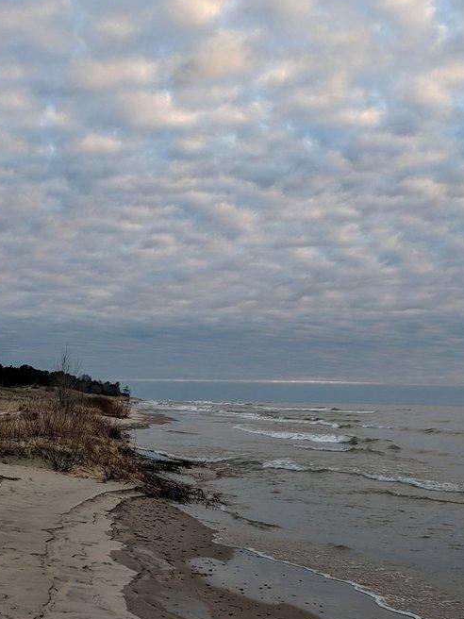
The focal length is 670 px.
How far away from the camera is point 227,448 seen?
32.1 meters

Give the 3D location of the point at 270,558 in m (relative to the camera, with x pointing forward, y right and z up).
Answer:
(11.70, 0.68, -4.44)

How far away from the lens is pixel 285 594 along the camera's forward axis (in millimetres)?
9388

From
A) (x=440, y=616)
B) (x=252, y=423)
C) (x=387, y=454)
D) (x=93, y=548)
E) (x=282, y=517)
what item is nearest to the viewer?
(x=440, y=616)

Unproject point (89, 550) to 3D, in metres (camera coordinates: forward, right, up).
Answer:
(10.23, -2.19, -3.75)

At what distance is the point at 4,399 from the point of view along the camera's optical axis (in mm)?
49580

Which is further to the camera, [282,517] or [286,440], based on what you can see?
[286,440]

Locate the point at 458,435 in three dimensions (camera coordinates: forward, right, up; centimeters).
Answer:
(4316, 1487, -843)

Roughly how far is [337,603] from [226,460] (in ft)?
59.0

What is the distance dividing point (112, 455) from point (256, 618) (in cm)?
1400

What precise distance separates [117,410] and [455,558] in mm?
44764

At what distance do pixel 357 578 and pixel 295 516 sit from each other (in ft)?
17.1

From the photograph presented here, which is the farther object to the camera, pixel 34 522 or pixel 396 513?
pixel 396 513

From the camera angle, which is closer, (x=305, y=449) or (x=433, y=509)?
(x=433, y=509)

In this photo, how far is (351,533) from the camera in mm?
13661

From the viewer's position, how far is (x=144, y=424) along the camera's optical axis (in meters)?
49.9

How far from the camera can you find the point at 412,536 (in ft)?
43.9

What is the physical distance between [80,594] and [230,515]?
27.6 ft

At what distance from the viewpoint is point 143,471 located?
21.1 metres

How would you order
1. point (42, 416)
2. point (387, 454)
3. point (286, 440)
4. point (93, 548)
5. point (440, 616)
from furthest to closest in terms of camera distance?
point (286, 440) > point (387, 454) > point (42, 416) > point (93, 548) > point (440, 616)

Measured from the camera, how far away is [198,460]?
27.1 m

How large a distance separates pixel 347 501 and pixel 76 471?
756cm

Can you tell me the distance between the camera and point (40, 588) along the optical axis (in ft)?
24.8
